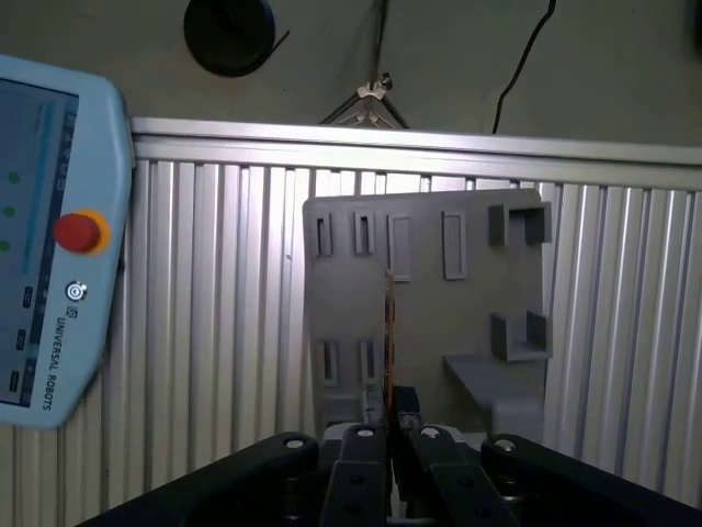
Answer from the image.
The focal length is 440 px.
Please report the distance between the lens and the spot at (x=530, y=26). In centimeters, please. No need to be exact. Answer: 113 centimeters
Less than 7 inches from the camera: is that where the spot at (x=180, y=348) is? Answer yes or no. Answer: no
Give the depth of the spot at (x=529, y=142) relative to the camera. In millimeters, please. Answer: 379 millimeters
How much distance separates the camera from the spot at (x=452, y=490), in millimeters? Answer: 88 millimeters
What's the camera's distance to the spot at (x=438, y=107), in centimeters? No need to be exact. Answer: 115 centimeters
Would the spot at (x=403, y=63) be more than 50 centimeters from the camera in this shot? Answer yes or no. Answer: yes
